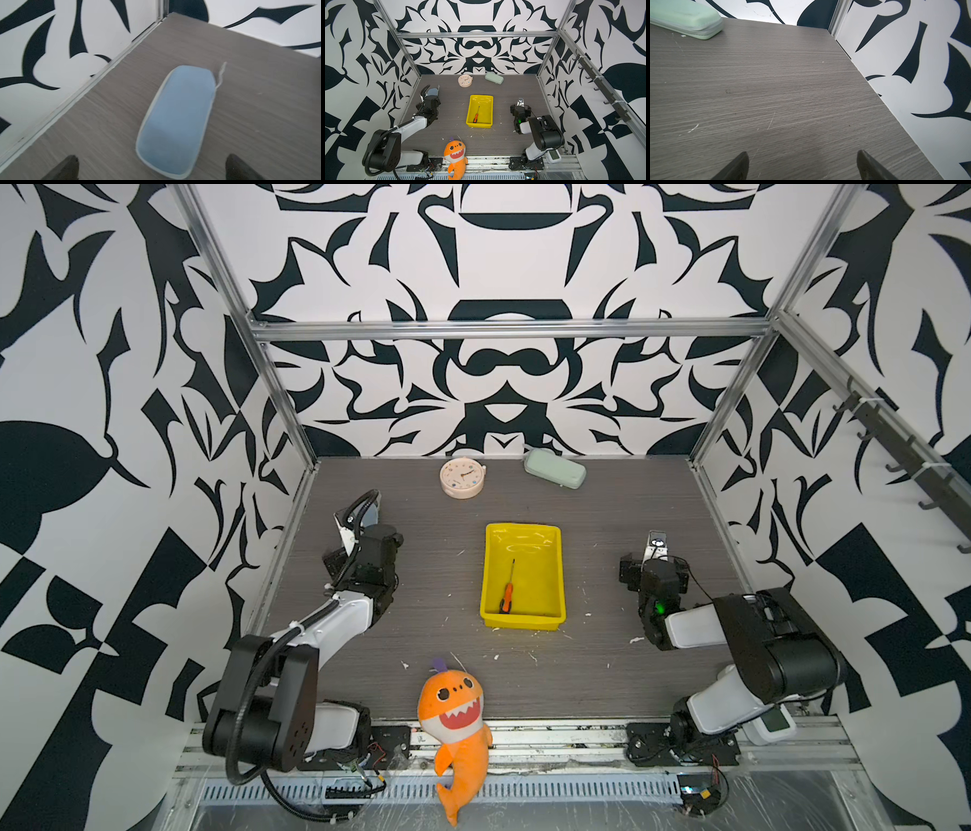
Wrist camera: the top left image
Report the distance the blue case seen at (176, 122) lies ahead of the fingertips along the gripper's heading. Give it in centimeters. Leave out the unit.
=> 9.9
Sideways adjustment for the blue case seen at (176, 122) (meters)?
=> 0.043 to the right
